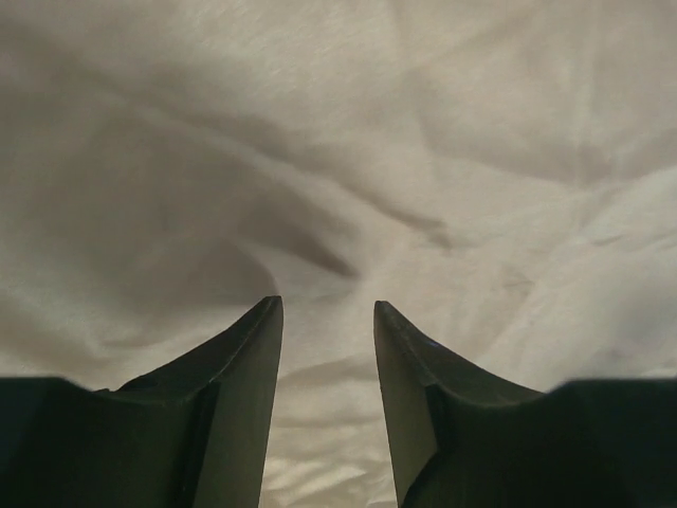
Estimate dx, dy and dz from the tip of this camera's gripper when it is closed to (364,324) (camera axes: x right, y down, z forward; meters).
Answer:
(0.016, 0.011, 0.033)

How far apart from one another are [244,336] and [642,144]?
198 mm

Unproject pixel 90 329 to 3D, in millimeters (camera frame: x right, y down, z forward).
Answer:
(-79, 24, 136)

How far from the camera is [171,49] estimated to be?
10.4 cm

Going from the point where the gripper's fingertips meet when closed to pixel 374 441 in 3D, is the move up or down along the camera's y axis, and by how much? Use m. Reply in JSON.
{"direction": "down", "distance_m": 0.087}

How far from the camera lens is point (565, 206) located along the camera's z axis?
0.623 ft

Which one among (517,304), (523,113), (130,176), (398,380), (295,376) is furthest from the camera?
(517,304)

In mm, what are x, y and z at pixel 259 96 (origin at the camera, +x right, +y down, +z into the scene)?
(-20, -46, 118)

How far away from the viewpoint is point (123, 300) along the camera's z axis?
0.135 meters

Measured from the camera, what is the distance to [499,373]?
247 mm

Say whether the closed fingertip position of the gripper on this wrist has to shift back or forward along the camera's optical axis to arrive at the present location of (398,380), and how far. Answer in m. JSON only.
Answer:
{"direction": "back", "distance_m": 0.054}

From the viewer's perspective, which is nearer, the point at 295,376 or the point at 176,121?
the point at 176,121

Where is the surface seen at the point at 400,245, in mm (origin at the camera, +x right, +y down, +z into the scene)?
(28, -5, 166)

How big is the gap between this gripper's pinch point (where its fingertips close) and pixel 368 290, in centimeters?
2.9

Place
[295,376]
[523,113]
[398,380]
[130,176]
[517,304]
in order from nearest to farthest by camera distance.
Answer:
[398,380] → [130,176] → [523,113] → [295,376] → [517,304]

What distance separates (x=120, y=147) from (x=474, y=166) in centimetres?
12.2

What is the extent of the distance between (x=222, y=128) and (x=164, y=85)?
0.018 m

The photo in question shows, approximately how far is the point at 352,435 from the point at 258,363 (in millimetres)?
144

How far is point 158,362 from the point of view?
153mm

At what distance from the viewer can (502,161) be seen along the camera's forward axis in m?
0.162

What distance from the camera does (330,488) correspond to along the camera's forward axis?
0.806ft

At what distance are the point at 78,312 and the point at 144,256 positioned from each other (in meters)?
0.029

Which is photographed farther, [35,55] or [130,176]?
[130,176]

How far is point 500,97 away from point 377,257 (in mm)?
73

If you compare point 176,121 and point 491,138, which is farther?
point 491,138

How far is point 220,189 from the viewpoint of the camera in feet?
0.419

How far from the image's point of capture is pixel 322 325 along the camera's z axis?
17.3 cm
